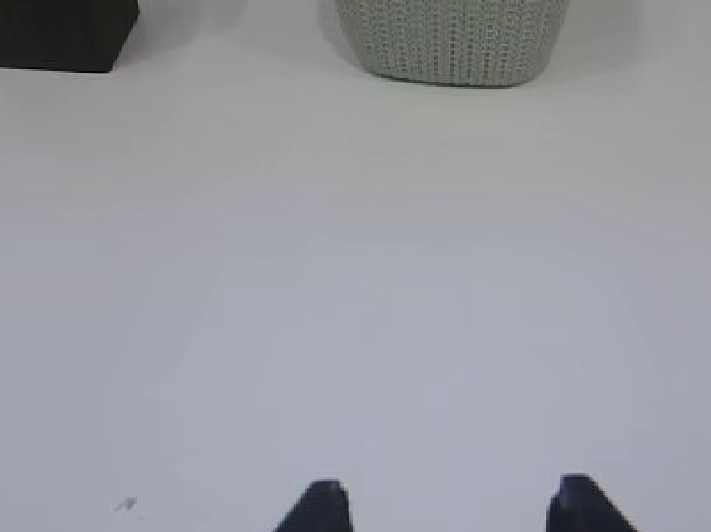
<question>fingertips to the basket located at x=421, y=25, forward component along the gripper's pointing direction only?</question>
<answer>roughly 17.0 inches</answer>
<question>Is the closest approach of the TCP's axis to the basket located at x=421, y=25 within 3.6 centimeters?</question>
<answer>yep</answer>
